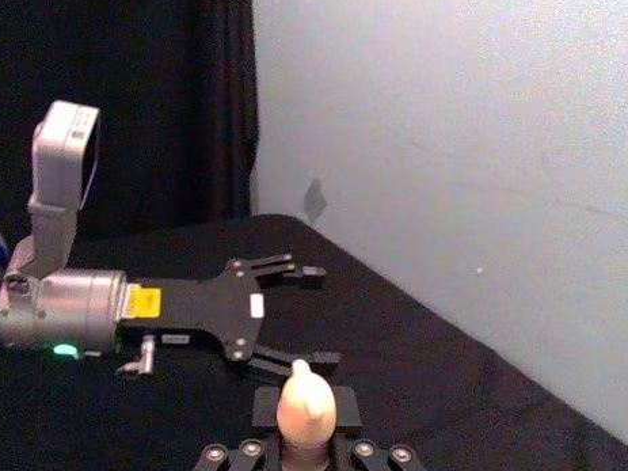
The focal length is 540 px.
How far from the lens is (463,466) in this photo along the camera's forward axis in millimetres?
419

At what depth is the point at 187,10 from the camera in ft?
2.91

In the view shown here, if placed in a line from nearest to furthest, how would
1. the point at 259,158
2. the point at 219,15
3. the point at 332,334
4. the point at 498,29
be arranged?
the point at 498,29
the point at 332,334
the point at 219,15
the point at 259,158

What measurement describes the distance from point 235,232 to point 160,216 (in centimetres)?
22.5

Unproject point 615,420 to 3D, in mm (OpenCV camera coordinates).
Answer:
(254, 156, 466)

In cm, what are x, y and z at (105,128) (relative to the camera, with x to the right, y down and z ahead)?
(-35.3, -18.1, 87.8)

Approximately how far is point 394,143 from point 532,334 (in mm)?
267

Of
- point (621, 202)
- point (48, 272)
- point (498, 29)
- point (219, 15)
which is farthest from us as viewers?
point (219, 15)

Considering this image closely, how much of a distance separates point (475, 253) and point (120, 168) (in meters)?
0.63

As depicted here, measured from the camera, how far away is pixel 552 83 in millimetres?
461

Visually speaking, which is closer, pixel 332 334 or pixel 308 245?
pixel 332 334

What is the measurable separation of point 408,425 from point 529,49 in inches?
13.39

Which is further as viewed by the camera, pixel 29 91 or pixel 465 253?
pixel 29 91

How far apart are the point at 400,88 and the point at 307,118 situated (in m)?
0.22

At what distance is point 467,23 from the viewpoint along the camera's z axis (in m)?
0.53

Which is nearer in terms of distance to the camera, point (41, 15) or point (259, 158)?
point (41, 15)

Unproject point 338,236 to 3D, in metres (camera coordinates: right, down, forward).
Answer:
(0.035, 0.002, 0.798)

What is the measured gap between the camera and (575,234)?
46.9cm

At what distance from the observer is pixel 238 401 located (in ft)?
1.55

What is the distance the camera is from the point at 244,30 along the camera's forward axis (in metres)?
0.90

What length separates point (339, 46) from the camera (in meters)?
0.71

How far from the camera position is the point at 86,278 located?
13.50 inches

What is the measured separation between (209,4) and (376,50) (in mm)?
378
